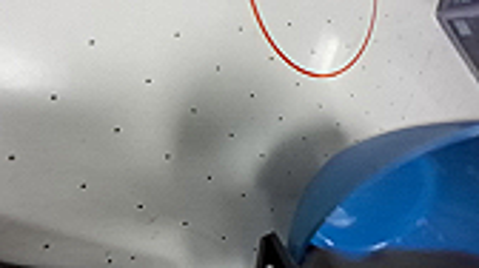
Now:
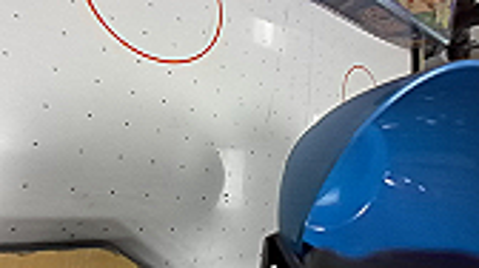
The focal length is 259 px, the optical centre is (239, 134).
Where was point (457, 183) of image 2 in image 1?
out of view
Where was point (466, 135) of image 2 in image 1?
out of view
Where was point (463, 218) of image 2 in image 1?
out of view
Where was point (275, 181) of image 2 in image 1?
hidden
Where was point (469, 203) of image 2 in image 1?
out of view
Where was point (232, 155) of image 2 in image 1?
hidden
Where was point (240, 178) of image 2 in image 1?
hidden
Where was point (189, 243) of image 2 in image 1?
out of view
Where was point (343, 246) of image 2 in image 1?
out of view
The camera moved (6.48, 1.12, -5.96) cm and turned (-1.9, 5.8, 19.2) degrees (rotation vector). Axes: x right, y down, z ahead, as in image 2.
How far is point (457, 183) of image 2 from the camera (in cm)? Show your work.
In image 1: out of view, so can't triangulate
Estimated depth ~ 17.3 cm
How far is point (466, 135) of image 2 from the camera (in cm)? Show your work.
In image 1: out of view, so can't triangulate
Estimated depth ~ 15.9 cm
